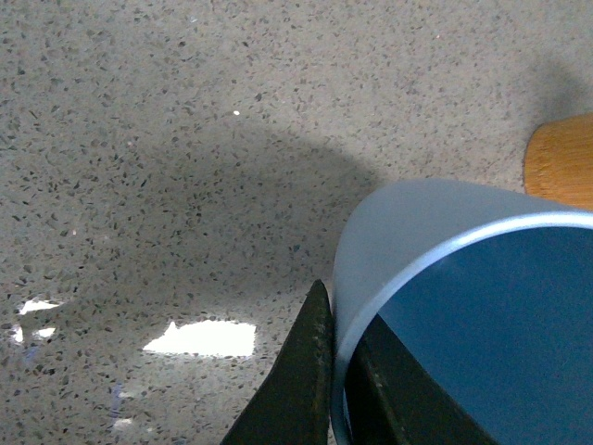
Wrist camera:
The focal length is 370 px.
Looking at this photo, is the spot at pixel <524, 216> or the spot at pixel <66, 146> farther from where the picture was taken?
spot at pixel <66, 146>
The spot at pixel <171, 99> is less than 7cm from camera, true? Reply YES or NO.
NO
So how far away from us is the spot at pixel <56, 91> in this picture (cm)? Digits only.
13.9
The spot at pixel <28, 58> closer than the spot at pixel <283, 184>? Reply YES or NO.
YES
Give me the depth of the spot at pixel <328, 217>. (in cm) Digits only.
19.1
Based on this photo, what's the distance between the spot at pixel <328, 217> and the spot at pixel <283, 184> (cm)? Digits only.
3.0
